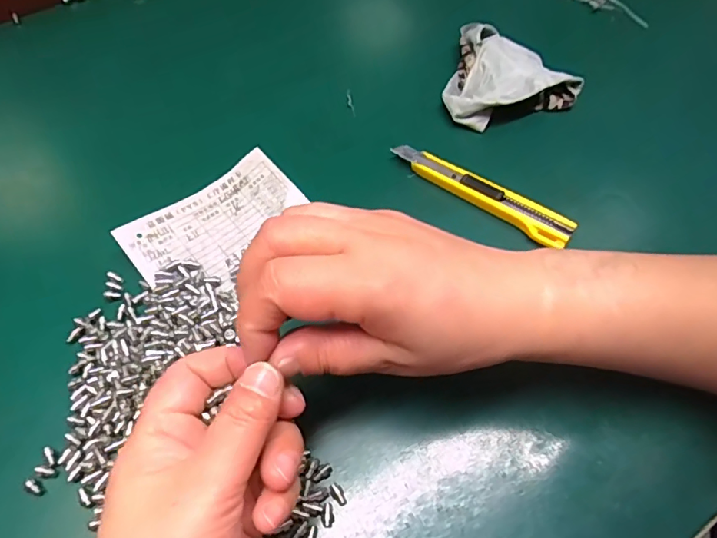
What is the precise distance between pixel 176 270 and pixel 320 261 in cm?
14.7

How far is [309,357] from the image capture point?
0.200m

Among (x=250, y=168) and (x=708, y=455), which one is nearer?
(x=708, y=455)

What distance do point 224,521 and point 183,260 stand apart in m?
0.175

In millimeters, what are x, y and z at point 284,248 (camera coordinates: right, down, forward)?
(-28, -8, 191)

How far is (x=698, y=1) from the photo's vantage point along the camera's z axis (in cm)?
55.8

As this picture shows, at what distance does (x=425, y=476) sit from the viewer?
0.778 ft

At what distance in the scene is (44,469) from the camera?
24.3cm

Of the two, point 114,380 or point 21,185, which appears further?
point 21,185

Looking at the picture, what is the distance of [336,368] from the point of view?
20.2cm

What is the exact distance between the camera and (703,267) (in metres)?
0.219

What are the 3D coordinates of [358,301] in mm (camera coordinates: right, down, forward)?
(0, 12, 180)

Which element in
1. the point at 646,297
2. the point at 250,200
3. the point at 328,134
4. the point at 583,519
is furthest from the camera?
the point at 328,134

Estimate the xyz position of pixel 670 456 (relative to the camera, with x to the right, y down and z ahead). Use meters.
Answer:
(0.154, 0.093, 0.238)

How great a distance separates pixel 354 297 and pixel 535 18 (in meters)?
0.429

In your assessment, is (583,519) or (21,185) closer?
(583,519)

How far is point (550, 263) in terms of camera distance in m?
0.213

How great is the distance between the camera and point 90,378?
268 mm

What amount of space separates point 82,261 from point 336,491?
23.2 centimetres

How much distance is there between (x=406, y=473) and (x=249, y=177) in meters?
0.210

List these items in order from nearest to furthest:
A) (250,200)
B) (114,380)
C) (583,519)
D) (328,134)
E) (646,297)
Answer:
1. (646,297)
2. (583,519)
3. (114,380)
4. (250,200)
5. (328,134)

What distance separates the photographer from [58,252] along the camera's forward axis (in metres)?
0.339

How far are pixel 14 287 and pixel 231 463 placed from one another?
0.778 feet
